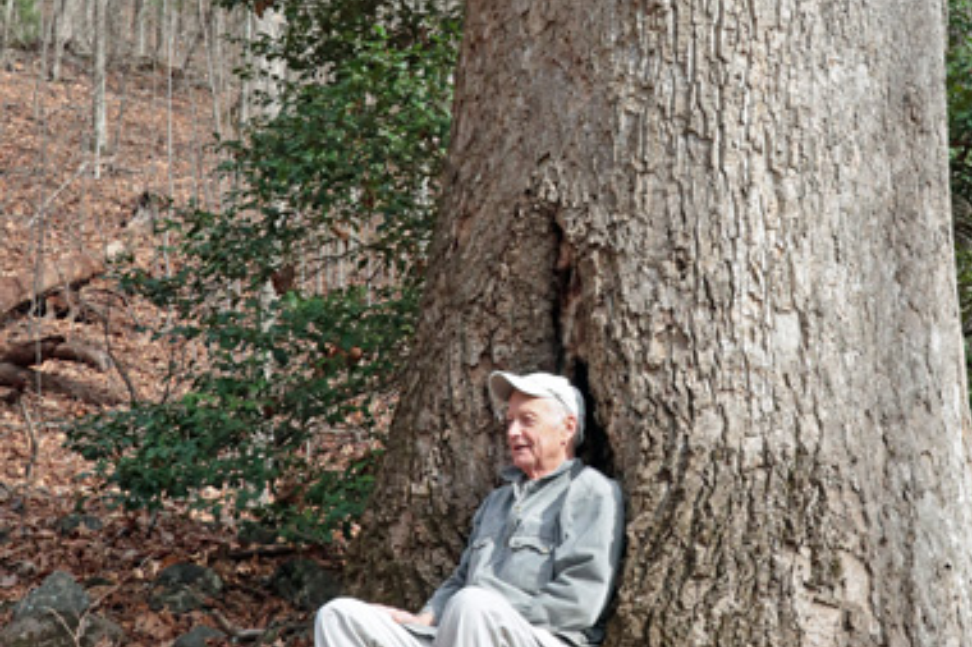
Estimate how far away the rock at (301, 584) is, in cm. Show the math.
Edges: (276, 568), (337, 596)
Actual span ≈ 24.9 cm
Apparent span = √((337 - 276)² + (596 - 568)²) = 67 px
Focal length ≈ 1400 px
Distance from the camera = focal length × actual span / apparent span = 1400 × 24.9 / 67 = 520.3 cm
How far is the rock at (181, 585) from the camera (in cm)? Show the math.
Edges: (150, 588), (223, 587)
Actual span ≈ 26.9 cm
Apparent span = √((223 - 150)² + (588 - 587)²) = 73 px
Distance from the camera = focal length × actual span / apparent span = 1400 × 26.9 / 73 = 515.9 cm
